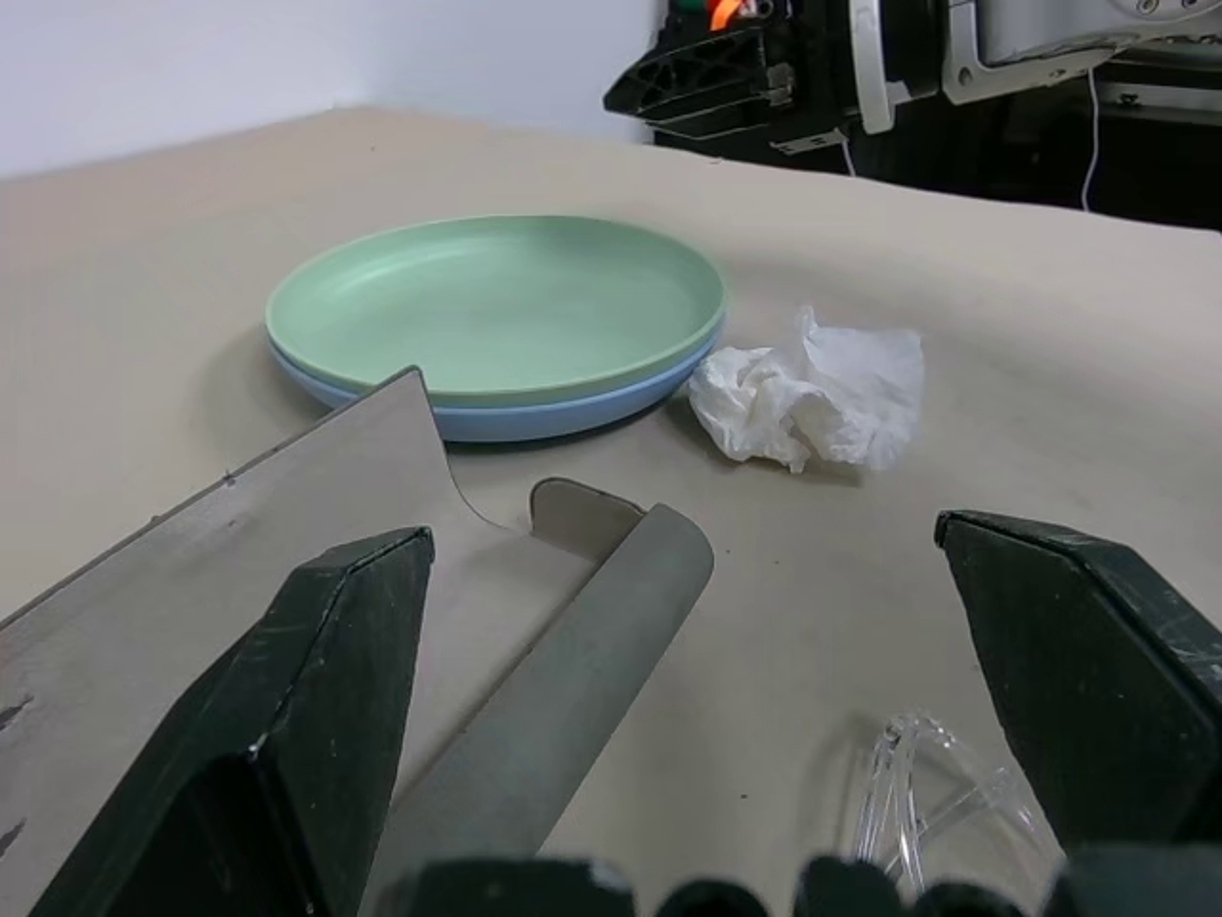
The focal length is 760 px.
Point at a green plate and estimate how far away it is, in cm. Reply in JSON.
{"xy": [516, 310], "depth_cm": 34.7}
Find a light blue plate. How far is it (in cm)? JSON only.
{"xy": [537, 421], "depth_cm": 25.5}
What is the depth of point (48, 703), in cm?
11.5
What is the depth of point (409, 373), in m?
0.17
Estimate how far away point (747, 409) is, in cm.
26.3
